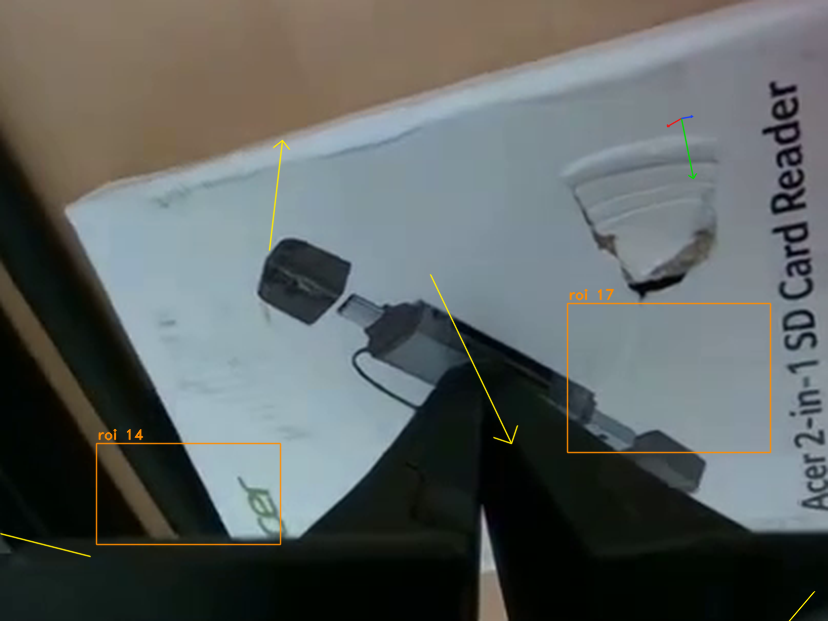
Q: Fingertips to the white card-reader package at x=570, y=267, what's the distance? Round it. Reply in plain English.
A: The white card-reader package at x=570, y=267 is located 1 inch from the end effector's fingertips.
